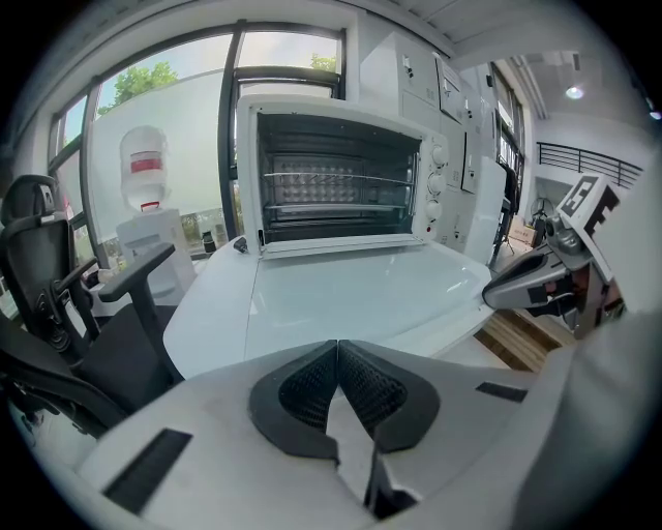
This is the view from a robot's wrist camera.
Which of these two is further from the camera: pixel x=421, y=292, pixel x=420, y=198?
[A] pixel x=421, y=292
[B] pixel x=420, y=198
[B]
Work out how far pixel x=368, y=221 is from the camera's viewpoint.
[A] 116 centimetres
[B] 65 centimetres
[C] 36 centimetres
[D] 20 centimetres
[C]
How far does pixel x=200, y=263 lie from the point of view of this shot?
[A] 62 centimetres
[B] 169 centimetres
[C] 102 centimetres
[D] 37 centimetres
[C]
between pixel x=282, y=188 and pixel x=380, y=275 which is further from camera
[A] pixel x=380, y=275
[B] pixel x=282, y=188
[B]
